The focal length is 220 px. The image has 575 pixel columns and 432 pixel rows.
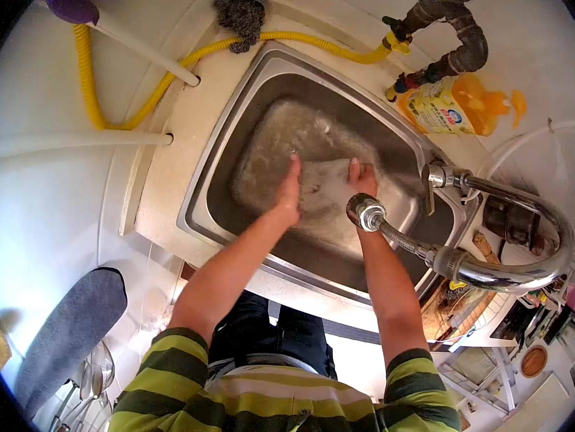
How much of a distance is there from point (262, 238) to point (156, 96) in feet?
1.06

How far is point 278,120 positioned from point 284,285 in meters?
0.43

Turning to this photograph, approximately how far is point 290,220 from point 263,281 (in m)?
0.17

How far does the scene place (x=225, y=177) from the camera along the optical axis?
0.58 m

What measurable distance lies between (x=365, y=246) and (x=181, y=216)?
15.40 inches

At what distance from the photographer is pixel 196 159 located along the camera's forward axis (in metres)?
0.40

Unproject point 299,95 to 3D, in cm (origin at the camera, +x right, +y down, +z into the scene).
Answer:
(3.0, -32.5, 53.2)

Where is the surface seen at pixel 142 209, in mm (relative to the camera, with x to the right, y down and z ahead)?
(-334, -14, 427)

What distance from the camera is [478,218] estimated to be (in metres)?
0.46

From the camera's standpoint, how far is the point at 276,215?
15.34 inches

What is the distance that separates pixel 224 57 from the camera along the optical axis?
1.108 ft

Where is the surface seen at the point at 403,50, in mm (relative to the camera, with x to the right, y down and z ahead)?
(133, -195, 176)

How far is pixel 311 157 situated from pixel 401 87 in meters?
0.37

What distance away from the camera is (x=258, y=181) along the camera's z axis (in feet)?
2.04

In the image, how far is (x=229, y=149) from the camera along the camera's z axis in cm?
55.8

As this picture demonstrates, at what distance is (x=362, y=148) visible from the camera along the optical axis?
0.59 meters

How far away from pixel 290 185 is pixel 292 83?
1.051 ft

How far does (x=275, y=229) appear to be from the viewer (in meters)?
0.40
